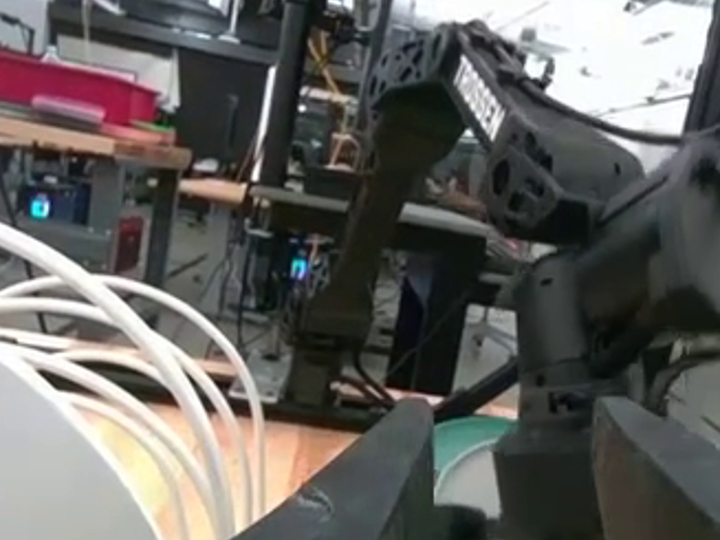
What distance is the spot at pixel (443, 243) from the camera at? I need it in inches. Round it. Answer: Roughly 51 inches.
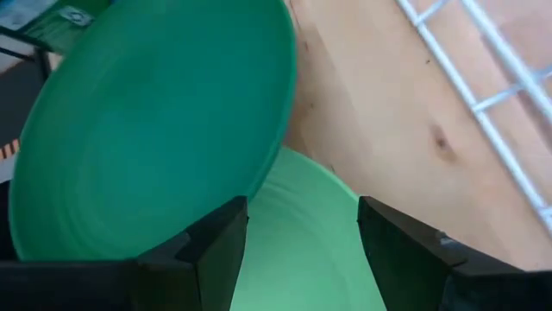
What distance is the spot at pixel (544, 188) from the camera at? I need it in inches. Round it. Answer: Roughly 6 inches.
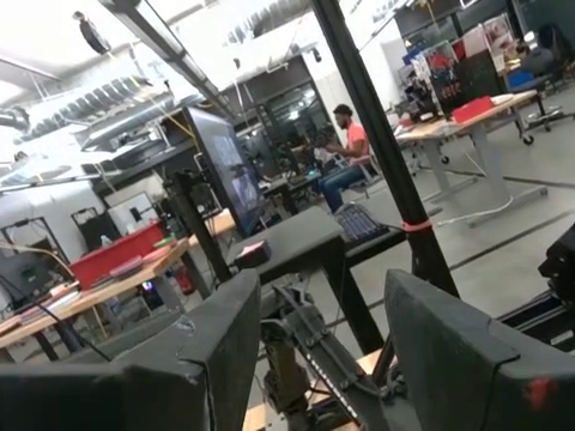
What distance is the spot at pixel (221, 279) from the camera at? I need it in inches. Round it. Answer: Roughly 52 inches.
